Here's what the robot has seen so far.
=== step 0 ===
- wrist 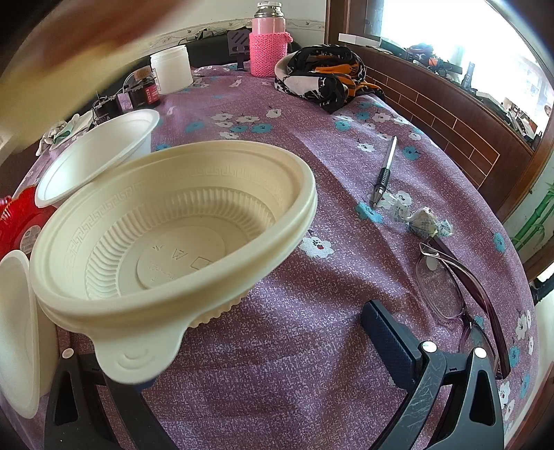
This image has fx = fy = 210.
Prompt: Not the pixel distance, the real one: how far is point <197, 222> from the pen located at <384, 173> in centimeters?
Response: 16.6

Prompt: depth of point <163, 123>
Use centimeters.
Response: 24.0

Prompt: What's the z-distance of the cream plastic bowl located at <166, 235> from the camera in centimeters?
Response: 12.8

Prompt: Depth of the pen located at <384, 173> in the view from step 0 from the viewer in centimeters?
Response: 17.2

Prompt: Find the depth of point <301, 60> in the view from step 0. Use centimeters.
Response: 25.8

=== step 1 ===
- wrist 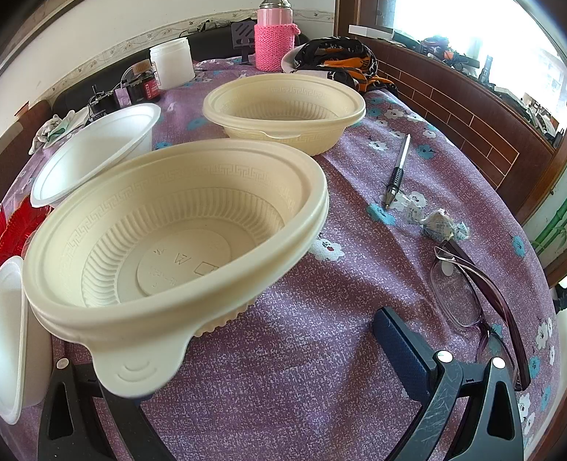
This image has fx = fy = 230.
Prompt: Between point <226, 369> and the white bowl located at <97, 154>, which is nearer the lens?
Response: point <226, 369>

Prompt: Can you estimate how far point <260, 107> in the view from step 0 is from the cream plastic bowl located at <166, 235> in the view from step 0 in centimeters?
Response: 22.3

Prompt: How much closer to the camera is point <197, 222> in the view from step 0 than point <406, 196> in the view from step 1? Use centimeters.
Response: 2.7

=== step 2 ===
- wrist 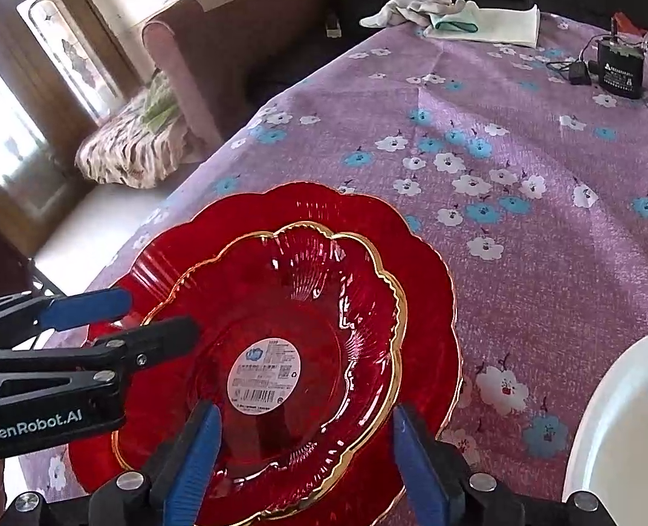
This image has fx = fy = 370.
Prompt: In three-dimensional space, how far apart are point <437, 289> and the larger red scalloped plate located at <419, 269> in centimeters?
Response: 1.3

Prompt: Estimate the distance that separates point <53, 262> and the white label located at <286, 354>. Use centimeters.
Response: 259.8

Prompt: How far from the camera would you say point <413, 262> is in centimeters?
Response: 15.8

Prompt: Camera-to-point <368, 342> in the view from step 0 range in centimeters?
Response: 9.9

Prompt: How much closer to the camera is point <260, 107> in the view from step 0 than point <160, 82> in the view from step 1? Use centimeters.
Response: 8.7

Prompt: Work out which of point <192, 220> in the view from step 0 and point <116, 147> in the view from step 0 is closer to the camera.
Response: point <192, 220> in the view from step 0

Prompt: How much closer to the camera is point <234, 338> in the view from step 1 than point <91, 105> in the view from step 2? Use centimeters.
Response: 237.4

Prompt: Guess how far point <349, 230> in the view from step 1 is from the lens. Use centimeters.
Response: 14.3

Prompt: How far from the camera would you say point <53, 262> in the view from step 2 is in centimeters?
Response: 204.8

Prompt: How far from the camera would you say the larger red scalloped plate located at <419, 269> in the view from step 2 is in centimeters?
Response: 15.5

